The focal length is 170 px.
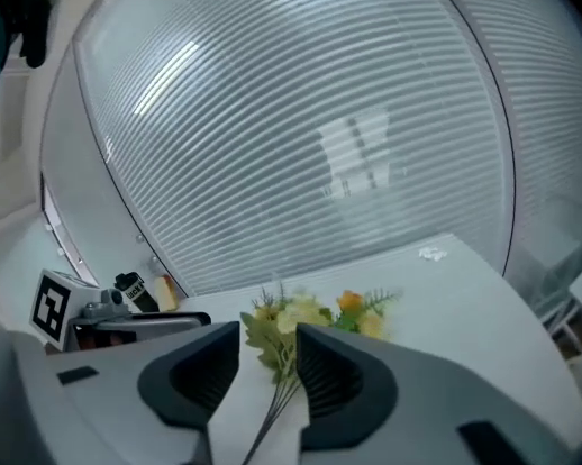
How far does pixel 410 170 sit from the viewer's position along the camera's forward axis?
1.027 feet

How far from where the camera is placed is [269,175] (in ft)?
1.217

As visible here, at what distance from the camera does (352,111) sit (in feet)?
0.935

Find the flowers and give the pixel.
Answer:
(303, 316)

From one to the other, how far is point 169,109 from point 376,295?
25.44 inches

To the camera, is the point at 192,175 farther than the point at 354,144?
Yes

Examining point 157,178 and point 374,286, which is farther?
point 157,178

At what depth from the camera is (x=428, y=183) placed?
1.036 feet

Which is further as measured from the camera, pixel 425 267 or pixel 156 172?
pixel 156 172

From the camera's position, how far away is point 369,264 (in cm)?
38.8

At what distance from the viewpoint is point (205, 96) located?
0.984 ft

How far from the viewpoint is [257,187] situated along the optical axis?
387 millimetres

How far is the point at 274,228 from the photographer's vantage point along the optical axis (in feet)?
1.401

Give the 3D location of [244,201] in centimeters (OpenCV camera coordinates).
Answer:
(-11.5, -7.8, 40.8)

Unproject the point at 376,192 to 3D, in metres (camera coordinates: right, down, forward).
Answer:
(0.187, -0.088, 0.349)

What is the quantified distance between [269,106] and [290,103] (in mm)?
44

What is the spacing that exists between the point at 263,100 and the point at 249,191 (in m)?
0.203

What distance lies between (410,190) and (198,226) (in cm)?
55.5
